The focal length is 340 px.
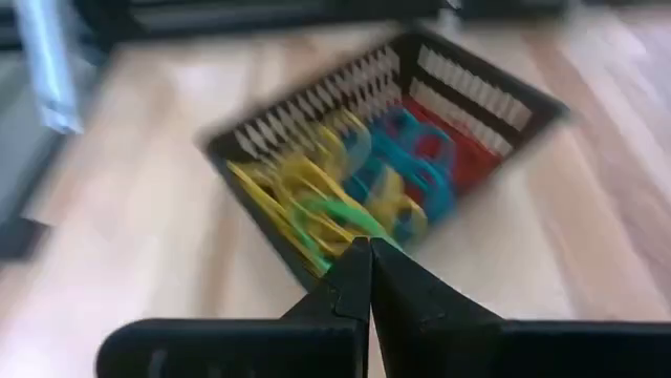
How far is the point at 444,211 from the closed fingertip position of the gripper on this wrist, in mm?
89

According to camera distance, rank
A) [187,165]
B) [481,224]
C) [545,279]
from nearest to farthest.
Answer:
[545,279] → [481,224] → [187,165]

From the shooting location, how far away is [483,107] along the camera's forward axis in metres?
0.199

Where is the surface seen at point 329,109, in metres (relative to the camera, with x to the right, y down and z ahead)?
(-0.005, -0.049, 0.204)

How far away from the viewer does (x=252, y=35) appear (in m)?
0.318

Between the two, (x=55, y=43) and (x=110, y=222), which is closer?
(x=110, y=222)

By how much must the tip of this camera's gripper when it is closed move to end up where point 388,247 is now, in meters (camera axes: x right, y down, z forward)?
(0.004, -0.003, -0.013)

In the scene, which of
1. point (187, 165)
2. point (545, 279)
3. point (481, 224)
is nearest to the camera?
point (545, 279)

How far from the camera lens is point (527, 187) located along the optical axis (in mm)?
205

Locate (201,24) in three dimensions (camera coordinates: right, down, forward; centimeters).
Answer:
(-12.7, -15.6, 31.6)

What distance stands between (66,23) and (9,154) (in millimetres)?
109

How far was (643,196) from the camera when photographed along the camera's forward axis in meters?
0.196

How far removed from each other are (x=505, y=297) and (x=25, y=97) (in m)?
0.398

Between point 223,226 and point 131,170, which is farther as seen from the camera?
point 131,170

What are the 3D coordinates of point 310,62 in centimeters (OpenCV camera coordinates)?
(-2.3, -11.0, 28.8)

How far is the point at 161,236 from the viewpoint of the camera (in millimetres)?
205

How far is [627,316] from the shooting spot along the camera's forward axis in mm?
162

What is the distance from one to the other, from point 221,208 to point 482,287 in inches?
6.20

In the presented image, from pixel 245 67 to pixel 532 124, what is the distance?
0.738 feet

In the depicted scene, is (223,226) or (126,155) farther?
(126,155)

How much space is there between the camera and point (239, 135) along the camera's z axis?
0.569 ft

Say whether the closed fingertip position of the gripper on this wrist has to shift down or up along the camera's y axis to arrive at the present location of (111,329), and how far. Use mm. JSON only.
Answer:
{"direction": "down", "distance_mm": 53}

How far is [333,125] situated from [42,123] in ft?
0.799

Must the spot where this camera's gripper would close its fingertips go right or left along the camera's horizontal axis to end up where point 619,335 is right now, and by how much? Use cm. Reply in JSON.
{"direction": "right", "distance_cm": 1.9}

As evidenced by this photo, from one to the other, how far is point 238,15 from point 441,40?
20.2 centimetres

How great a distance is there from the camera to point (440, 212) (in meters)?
0.184

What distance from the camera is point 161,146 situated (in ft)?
0.811
